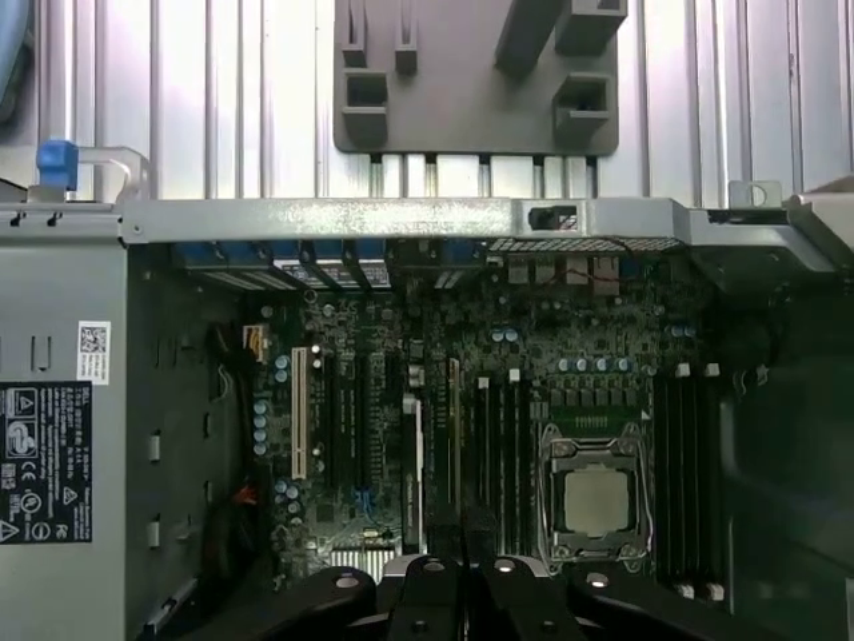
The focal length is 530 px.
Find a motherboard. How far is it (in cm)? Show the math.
Pixel: (392, 394)
Opposite edges: (253, 427), (653, 411)
Span in the image = sqrt((653 - 253)**2 + (427 - 411)**2) = 400 px
Real span ~ 27.2 cm
Distance = focal length * real span / span in the image = 530 * 27.2 / 400 = 36.0 cm
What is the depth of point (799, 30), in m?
0.399
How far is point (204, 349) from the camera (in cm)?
29.5
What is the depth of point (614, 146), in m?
0.388
